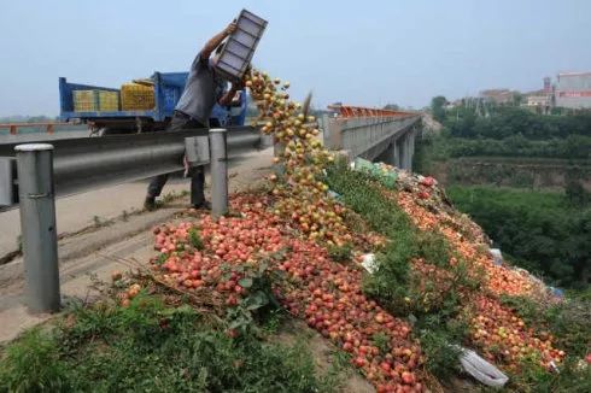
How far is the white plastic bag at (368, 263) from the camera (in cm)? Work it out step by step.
Edge pixels: (370, 253), (370, 273)
Real size ~ 17.9 cm
Apparent size = 273 - 253 = 20 px
Focal length ~ 580 px
Depth = focal length * real size / apparent size = 580 * 17.9 / 20 = 519.1 cm
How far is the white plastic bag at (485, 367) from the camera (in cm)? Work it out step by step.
Edge pixels: (460, 354), (504, 386)
Real size ~ 36.8 cm
Apparent size = sqrt((504 - 460)**2 + (386 - 354)**2) = 54 px
Depth = focal length * real size / apparent size = 580 * 36.8 / 54 = 395.3 cm
